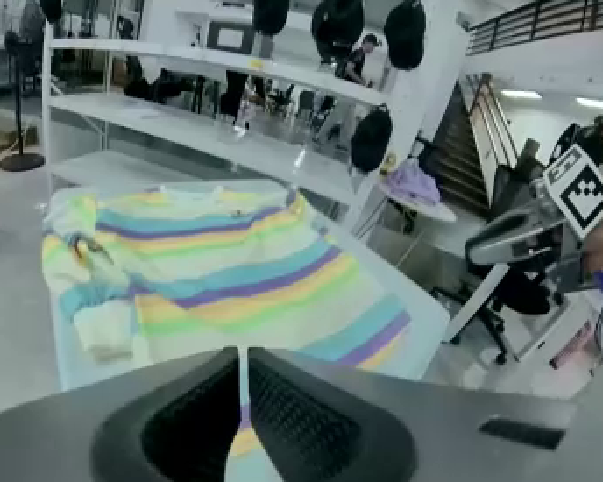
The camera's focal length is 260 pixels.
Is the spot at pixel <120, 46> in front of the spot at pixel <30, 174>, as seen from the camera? Yes.
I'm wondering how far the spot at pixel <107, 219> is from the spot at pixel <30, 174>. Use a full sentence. The vector from the spot at pixel <30, 174> to the spot at pixel <107, 219> has a length of 208.6 centimeters.
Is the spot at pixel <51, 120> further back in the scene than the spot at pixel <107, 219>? Yes.
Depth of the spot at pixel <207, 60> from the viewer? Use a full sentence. The z-distance from the camera to the spot at pixel <207, 60> is 91.7 centimeters.
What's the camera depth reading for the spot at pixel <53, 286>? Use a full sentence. Along the camera's viewing axis, the spot at pixel <53, 286> is 23.1 centimeters out.
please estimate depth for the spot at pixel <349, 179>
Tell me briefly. The spot at pixel <349, 179> sits 138.4 centimeters from the camera.
